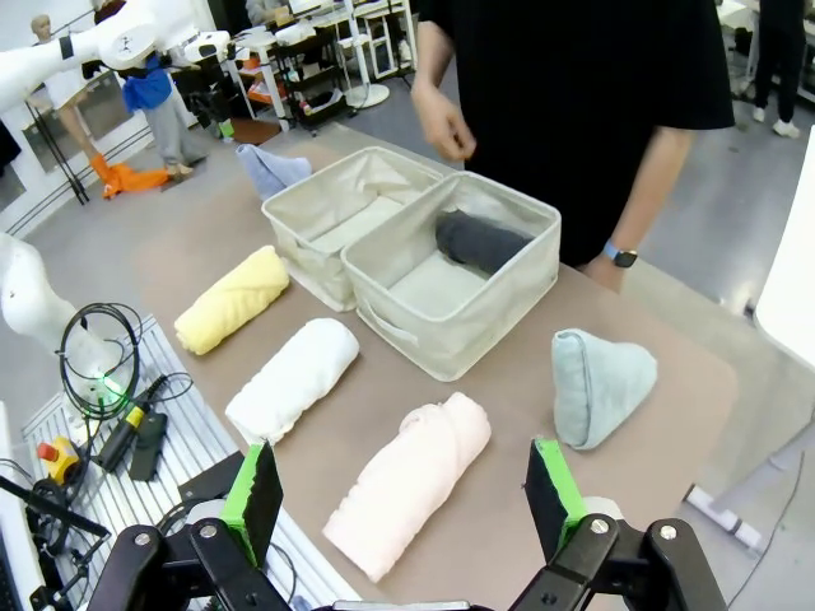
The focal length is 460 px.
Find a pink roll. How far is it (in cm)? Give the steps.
Pixel: (410, 480)
Edges: (376, 453), (441, 505)
Size in the image = √((441 - 376)² + (505 - 453)²) = 83 px
Real size ≈ 9.8 cm
Depth = focal length · real size / size in the image = 460 · 9.8 / 83 = 54.3 cm
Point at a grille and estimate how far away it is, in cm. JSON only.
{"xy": [186, 441], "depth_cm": 82.6}
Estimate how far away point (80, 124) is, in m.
2.72
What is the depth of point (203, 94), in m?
0.71
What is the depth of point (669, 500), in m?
0.49
